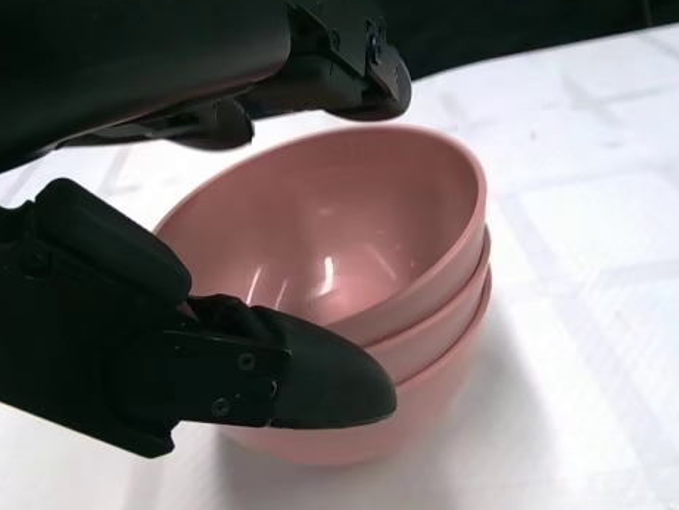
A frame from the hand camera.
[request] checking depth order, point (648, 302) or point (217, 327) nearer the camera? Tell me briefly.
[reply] I'd say point (217, 327).
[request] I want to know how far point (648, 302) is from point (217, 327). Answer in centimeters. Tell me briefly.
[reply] About 20.6 cm apart.
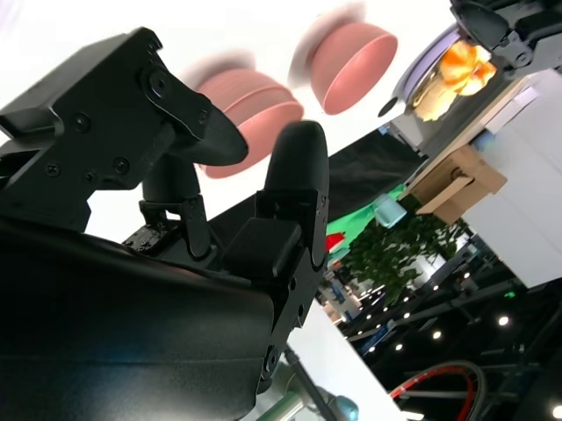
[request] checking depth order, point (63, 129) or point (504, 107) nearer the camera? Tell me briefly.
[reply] I'd say point (63, 129).
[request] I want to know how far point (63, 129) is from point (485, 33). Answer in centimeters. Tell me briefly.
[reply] About 25.4 cm apart.
